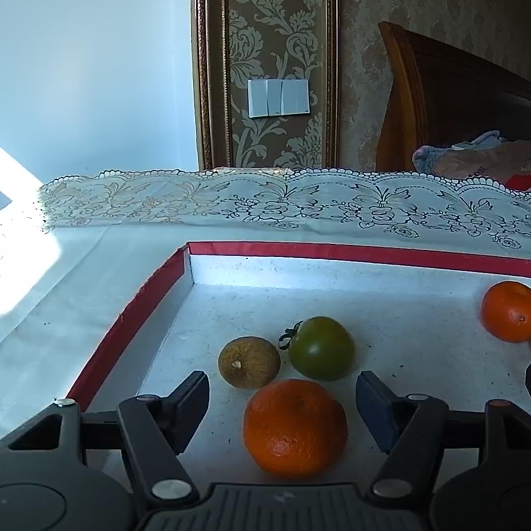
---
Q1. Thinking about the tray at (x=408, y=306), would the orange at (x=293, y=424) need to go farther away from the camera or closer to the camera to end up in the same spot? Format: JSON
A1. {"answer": "farther"}

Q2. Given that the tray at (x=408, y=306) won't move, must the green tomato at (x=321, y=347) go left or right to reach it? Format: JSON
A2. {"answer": "right"}

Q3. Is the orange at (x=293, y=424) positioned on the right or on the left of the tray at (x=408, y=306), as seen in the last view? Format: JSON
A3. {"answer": "left"}

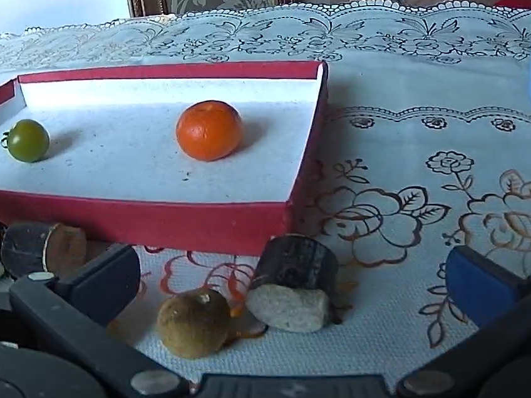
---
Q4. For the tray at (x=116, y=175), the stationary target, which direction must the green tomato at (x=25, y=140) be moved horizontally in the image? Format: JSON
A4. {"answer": "right"}

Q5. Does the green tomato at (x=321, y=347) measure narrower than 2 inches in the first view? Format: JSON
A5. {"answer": true}

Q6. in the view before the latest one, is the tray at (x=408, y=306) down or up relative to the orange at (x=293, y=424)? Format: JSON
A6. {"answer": "up"}

